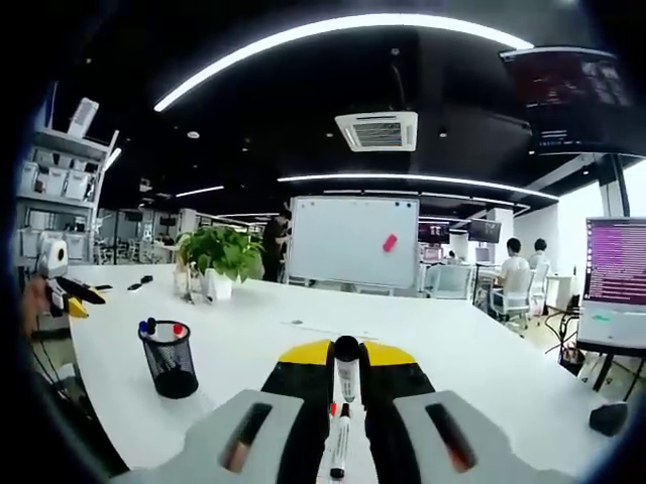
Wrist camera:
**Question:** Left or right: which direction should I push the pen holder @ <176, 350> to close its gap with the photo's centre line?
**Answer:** Right.

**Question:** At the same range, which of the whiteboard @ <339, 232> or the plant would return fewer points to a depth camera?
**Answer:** The plant.

